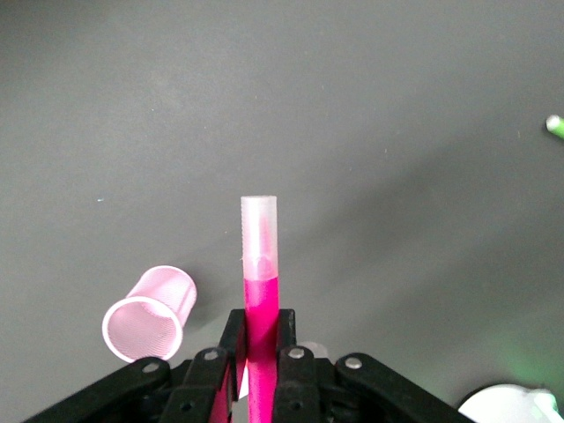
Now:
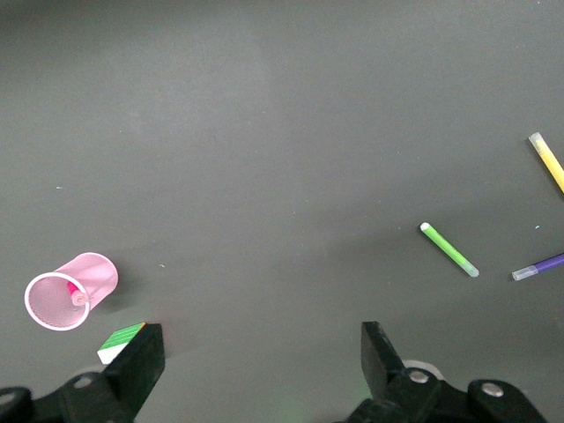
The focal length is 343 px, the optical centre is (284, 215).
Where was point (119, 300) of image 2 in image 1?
[204, 313]
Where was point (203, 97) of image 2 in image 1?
[241, 35]
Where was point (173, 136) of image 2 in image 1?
[217, 96]
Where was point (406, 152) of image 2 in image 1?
[513, 31]
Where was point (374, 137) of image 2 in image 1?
[467, 24]
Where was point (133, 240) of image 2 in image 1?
[202, 238]
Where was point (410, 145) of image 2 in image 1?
[517, 21]
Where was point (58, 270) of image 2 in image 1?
[131, 295]
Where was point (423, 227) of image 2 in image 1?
[551, 124]
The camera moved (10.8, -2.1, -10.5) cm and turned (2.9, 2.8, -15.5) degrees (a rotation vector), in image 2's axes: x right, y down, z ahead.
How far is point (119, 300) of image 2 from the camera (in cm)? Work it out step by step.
In image 1: (204, 313)
Lens distortion: small
Corrected for the turn = (204, 313) rotated by (-2.9, -2.8, 15.5) degrees = (159, 305)
Shift in x = 159 - 119 = 40 px
Pixels from centre = 159 - 284 = -125 px
Depth = (focal length * move right - pixels from centre * move ahead) / shift = (343 * 10.8 - (-125) * (-10.5)) / 40 = (3704.4 - 1312.5) / 40 = 2391.9 / 40 = 59.8 cm
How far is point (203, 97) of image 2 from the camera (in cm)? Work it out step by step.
In image 1: (241, 35)
Lens distortion: small
Corrected for the turn = (241, 35) rotated by (-2.9, -2.8, 15.5) degrees = (272, 49)
Shift in x = 272 - 203 = 69 px
Pixels from centre = 272 - 284 = -12 px
Depth = (focal length * move right - pixels from centre * move ahead) / shift = (343 * 10.8 - (-12) * (-10.5)) / 69 = (3704.4 - 126) / 69 = 3578.4 / 69 = 51.9 cm
